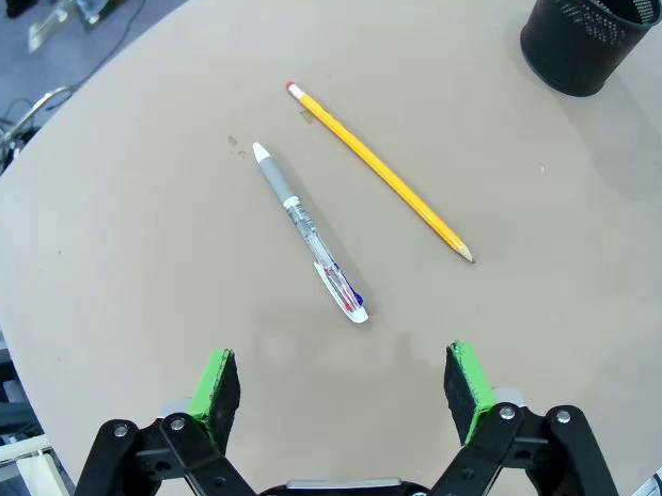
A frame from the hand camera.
Q: Could you figure out which of the spot at pixel (145,131) and the spot at pixel (549,371) is farther away?
A: the spot at pixel (145,131)
Q: I'd like to know the distance between the spot at pixel (432,411) and the silver-white pen located at (309,233). Roughly is fine. Write numbers in words.
A: one hundred forty-one millimetres
Q: is the camera less than 500 millimetres away from the silver-white pen located at (309,233)
True or false?
A: true
Q: What is the distance between the camera and the spot at pixel (325,368)? Roughly is fine. Write numbers in words.
A: two hundred forty-one millimetres
